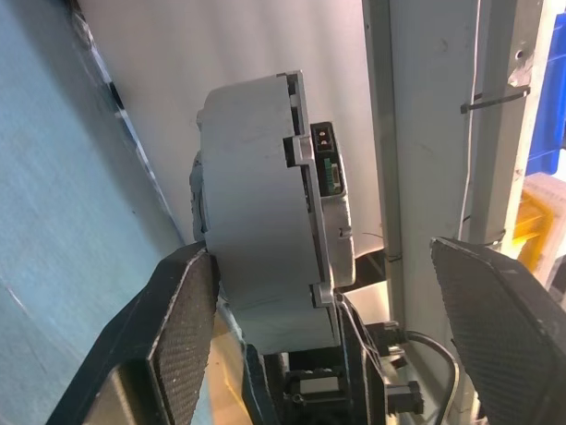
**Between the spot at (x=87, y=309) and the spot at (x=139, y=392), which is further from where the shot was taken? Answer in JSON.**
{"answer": "spot at (x=87, y=309)"}

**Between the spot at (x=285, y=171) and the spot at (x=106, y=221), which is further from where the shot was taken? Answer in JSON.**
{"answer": "spot at (x=106, y=221)"}

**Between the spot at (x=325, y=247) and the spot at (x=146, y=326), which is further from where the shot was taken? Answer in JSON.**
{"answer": "spot at (x=325, y=247)"}

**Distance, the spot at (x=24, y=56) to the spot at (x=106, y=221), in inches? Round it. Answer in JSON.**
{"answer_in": 7}

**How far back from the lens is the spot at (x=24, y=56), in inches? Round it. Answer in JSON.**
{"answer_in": 13}

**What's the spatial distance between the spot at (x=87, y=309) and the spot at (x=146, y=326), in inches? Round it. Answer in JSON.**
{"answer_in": 9}

